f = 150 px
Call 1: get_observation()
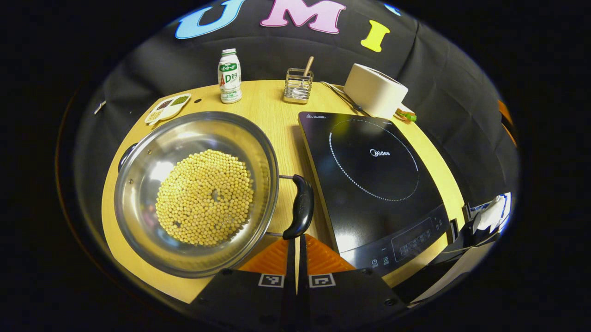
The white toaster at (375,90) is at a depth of 13.0 inches.
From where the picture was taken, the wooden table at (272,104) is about 15.4 inches away.
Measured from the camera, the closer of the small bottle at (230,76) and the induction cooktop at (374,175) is the induction cooktop.
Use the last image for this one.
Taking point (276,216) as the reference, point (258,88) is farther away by 9.6 inches.
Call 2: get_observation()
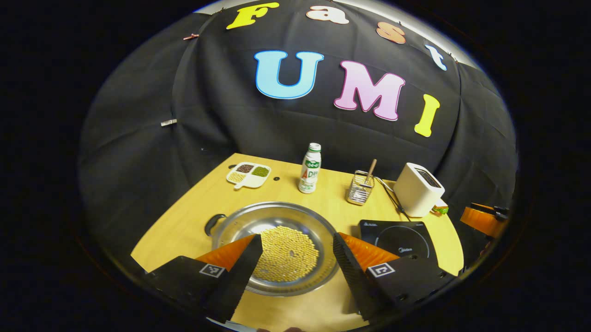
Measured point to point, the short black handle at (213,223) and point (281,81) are 27.6 inches apart.
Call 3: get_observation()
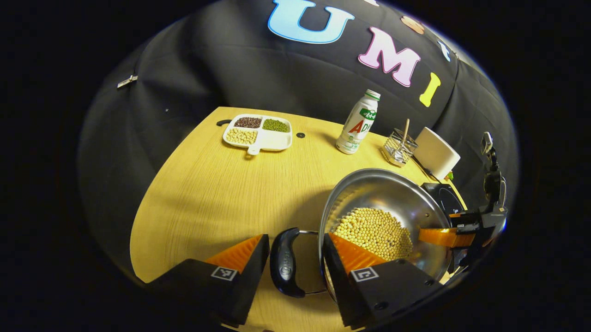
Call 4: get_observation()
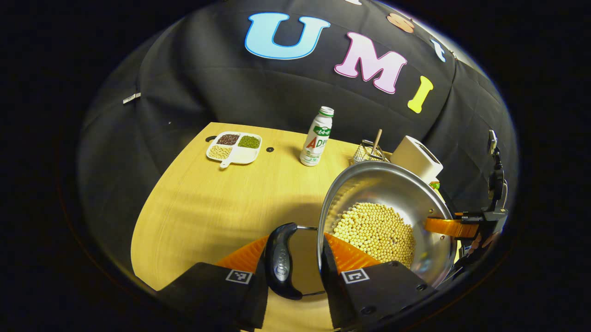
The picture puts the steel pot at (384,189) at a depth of 9.1 inches.
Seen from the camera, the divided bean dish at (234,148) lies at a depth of 16.4 inches.
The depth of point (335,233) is 7.1 inches.
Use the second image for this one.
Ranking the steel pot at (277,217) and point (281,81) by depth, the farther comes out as point (281,81).
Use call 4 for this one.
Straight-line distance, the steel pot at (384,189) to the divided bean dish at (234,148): 16.0 inches.
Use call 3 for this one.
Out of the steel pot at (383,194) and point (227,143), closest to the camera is the steel pot at (383,194).
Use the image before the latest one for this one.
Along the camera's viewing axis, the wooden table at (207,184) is 8.1 inches out.
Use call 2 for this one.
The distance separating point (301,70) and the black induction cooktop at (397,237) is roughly 32.5 inches.
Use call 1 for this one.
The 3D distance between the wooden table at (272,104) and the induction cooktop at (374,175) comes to 13.8 inches.
